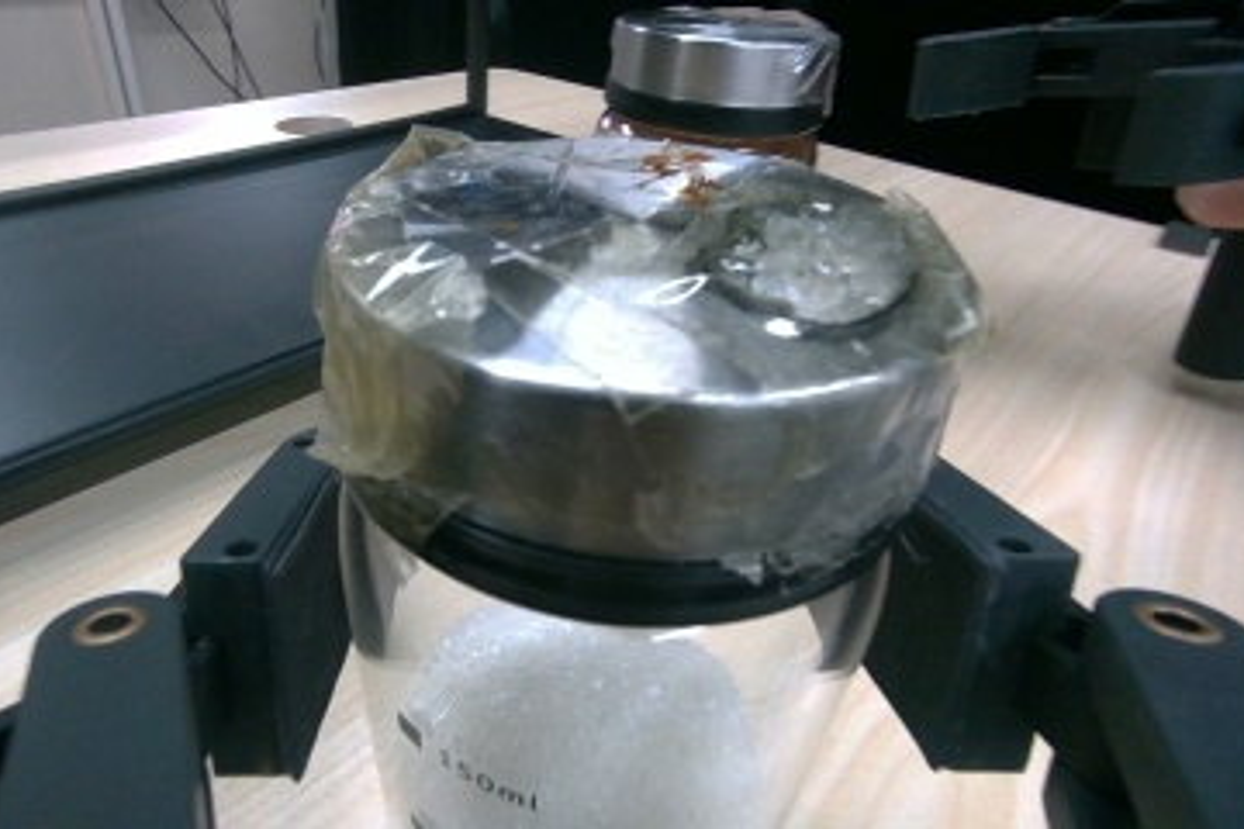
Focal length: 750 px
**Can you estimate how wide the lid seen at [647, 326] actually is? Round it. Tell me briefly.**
5 cm wide.

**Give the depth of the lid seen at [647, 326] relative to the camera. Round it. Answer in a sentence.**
It's roughly 6 cm from the lens.

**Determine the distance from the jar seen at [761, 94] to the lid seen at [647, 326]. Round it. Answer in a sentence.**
I'd say 27 cm.

